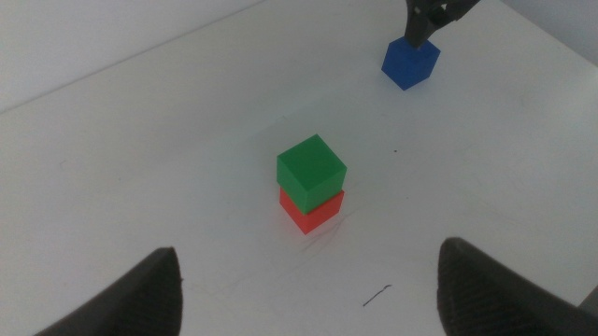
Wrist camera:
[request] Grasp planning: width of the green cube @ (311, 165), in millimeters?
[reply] Maybe 65 millimeters.
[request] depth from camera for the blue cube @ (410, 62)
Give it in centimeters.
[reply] I'd estimate 58 centimeters.
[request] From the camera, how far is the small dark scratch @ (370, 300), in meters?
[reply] About 0.45 meters from the camera.
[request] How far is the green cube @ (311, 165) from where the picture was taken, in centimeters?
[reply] Depth: 41 centimeters.
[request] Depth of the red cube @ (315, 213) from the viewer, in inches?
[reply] Looks like 18 inches.
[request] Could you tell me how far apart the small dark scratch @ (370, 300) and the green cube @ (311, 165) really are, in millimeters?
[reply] Roughly 160 millimeters in a straight line.
